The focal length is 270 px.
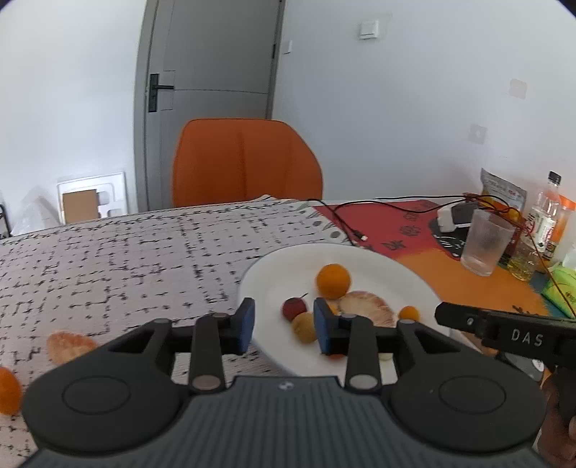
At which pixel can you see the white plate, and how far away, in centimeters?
(359, 259), 31.4 centimeters

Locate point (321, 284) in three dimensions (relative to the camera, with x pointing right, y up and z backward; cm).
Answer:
(3.6, -4.6, -27.6)

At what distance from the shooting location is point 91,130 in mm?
1139

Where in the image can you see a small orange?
[7,390]

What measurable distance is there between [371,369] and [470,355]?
3.2 centimetres

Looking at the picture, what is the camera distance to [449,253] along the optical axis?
0.44m

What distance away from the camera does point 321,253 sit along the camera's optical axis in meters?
0.32

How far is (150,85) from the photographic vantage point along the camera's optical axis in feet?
3.91

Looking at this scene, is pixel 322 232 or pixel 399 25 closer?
pixel 322 232

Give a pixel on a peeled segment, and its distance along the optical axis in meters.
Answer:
(67, 346), 0.157 meters

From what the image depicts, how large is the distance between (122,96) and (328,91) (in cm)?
113.5

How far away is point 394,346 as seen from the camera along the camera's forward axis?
9.0 centimetres

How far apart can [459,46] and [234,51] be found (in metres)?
1.29

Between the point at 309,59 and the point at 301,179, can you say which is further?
the point at 309,59

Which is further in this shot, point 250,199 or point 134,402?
point 250,199

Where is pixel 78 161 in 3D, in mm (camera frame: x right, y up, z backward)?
(-1225, 464, -1172)

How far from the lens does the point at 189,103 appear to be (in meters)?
1.36

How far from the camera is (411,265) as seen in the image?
391 millimetres

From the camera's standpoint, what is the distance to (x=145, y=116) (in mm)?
1267

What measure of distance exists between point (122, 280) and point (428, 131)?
900 mm
